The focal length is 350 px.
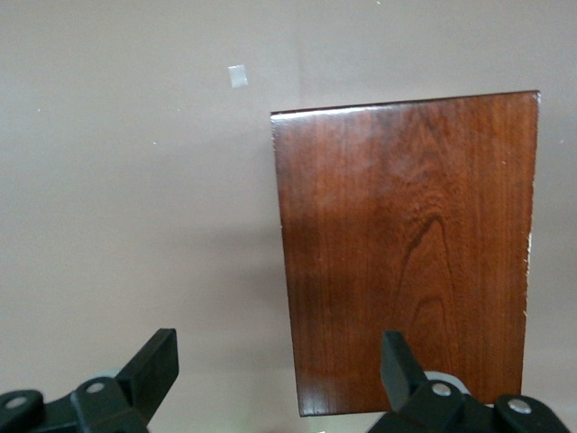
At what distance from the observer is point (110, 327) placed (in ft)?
2.017

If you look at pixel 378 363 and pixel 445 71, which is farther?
pixel 445 71

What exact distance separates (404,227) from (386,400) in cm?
20.7

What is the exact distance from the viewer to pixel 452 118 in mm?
332

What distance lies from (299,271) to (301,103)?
11.32 inches

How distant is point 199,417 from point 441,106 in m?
0.655

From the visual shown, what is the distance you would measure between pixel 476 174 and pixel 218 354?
0.507m

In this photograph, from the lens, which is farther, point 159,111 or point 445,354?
point 159,111

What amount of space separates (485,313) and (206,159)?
436 millimetres

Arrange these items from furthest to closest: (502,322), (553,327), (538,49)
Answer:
(553,327) → (538,49) → (502,322)

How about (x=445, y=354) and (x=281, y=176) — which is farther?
(x=445, y=354)

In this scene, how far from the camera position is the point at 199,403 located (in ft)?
2.112

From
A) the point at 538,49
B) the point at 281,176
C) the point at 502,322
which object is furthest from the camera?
the point at 538,49

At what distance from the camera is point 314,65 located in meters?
0.524

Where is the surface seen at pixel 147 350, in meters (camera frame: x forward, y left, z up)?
(0.134, 0.056, -0.050)

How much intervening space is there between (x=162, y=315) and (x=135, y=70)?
1.318 ft

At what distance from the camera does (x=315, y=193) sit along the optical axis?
350 millimetres

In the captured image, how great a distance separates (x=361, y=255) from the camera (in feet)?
1.186

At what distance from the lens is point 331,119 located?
335 mm

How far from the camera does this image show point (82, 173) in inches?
22.10

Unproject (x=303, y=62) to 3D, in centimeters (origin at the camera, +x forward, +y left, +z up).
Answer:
(52.3, -1.8, 23.7)

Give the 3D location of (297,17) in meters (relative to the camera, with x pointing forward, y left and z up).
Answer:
(0.511, -0.008, 0.298)

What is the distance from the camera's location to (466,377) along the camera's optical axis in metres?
0.392
